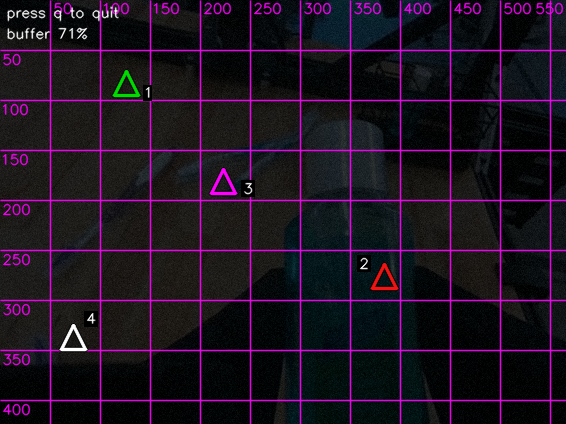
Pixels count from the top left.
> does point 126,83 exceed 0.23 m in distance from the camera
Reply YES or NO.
YES
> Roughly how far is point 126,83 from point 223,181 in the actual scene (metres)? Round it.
roughly 0.21 m
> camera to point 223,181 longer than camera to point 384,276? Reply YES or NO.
YES
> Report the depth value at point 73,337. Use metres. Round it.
0.29 m.
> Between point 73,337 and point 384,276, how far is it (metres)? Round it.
Roughly 0.28 m in a straight line.
